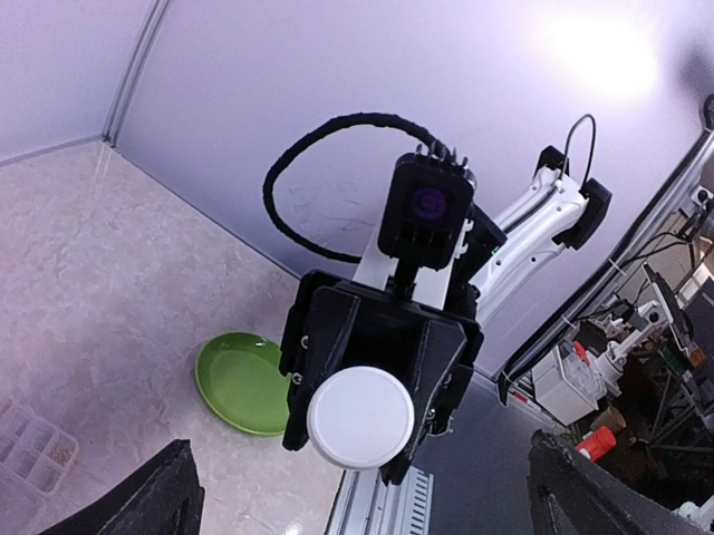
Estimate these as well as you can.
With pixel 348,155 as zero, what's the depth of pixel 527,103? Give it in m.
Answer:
-0.100 meters
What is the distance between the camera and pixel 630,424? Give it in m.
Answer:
2.723 meters
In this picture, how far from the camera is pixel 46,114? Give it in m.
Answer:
0.520 meters
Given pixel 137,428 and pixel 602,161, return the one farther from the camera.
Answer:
pixel 602,161
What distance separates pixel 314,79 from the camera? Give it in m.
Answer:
0.638 meters
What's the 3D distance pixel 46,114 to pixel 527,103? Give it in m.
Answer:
0.854 meters
